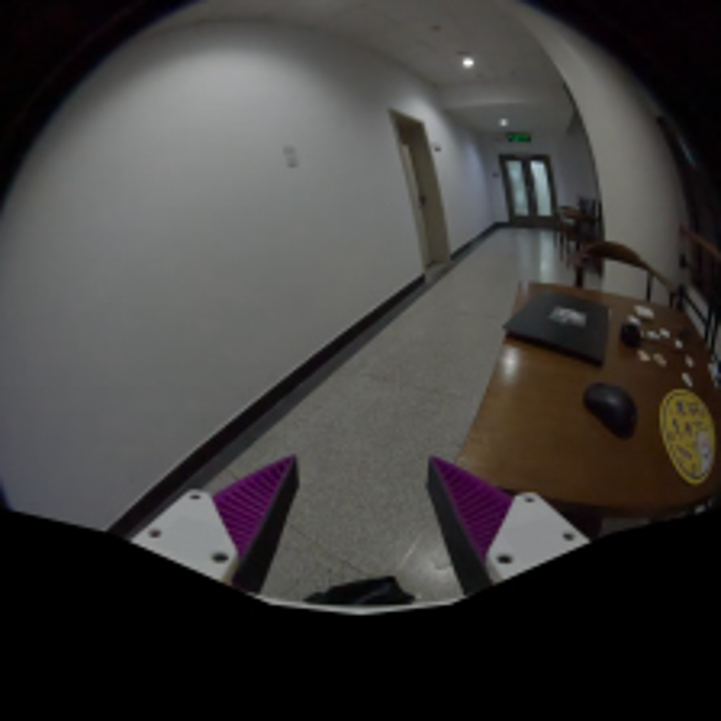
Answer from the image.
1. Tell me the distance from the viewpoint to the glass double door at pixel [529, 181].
484.7 centimeters
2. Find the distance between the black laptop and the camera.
46.5 centimeters
